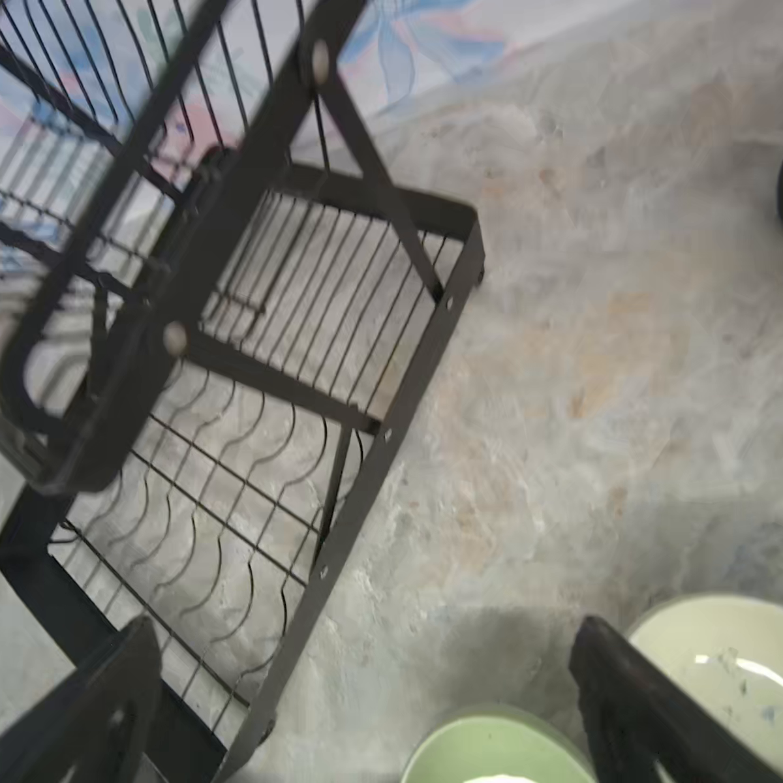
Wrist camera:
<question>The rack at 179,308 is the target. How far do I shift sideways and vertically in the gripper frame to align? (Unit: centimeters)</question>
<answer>Left 7.4 centimeters and up 4.0 centimeters.</answer>
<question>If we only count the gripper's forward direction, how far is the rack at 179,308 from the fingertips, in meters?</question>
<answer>About 0.098 meters.</answer>
